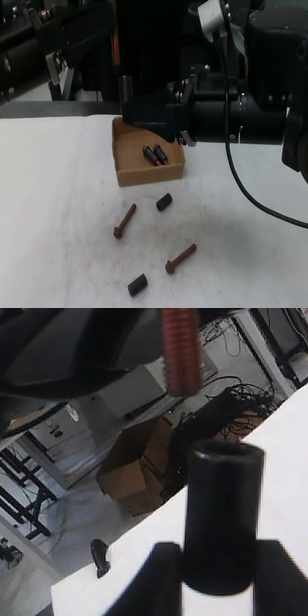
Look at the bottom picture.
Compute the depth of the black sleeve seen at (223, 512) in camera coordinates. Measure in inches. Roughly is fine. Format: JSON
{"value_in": 4}
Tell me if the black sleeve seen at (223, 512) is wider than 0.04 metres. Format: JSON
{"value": false}
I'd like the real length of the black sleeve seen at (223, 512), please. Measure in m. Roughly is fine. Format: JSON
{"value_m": 0.04}
